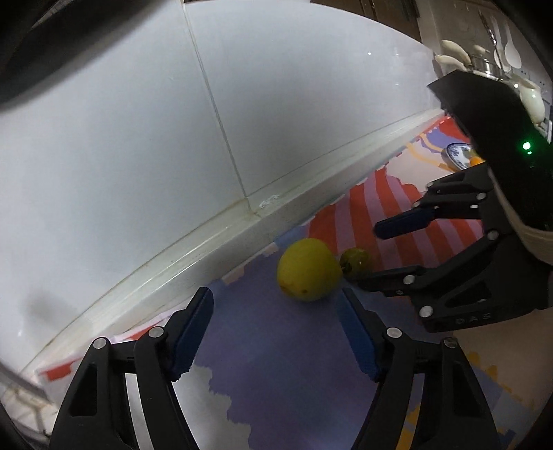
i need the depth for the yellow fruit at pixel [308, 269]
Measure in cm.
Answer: About 14.4 centimetres from the camera.
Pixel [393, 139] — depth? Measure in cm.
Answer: Estimated at 28.0 centimetres.
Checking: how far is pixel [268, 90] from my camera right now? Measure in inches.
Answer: Somewhere near 5.9 inches.
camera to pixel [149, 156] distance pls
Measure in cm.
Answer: 12.3 centimetres, roughly.
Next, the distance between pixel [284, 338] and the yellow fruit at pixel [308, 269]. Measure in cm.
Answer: Around 5.8 centimetres, point to point.
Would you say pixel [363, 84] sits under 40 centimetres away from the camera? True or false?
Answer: True
